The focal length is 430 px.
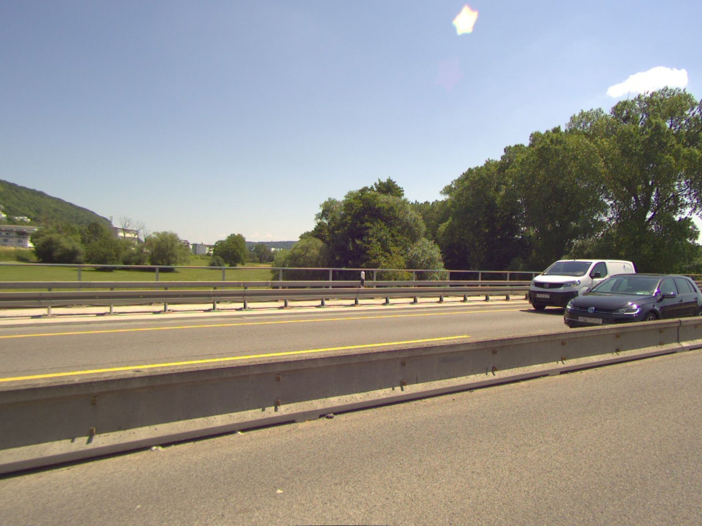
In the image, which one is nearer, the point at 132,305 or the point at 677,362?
the point at 677,362

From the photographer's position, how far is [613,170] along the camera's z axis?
49696 mm

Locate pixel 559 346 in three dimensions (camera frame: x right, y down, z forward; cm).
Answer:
(311, 121, 649)

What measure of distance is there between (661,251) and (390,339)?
4841 centimetres

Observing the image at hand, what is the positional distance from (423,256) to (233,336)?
189ft

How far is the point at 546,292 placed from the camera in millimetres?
15713

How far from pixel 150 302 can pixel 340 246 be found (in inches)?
1926

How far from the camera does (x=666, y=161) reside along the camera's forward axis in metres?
46.2

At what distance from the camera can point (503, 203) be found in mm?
78390

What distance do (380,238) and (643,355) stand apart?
5068cm

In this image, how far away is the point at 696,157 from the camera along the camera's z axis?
46.4 meters

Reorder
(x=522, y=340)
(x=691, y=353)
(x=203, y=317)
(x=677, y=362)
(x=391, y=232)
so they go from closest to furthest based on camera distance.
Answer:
(x=522, y=340), (x=677, y=362), (x=691, y=353), (x=203, y=317), (x=391, y=232)

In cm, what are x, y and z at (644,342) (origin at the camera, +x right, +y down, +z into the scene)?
(523, 137, 778)

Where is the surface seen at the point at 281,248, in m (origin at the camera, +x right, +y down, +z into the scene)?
(-10.84, -2.12, 66.71)

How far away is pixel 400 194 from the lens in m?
64.2

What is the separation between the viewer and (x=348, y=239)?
59.8 metres

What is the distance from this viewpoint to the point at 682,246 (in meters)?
48.5

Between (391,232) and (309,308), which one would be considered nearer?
(309,308)

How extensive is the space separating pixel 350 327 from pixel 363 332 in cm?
65

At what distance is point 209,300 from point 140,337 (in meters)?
5.48

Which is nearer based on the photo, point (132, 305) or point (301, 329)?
point (301, 329)

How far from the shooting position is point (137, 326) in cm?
936

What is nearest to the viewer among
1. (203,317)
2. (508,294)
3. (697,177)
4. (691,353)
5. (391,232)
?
(691,353)
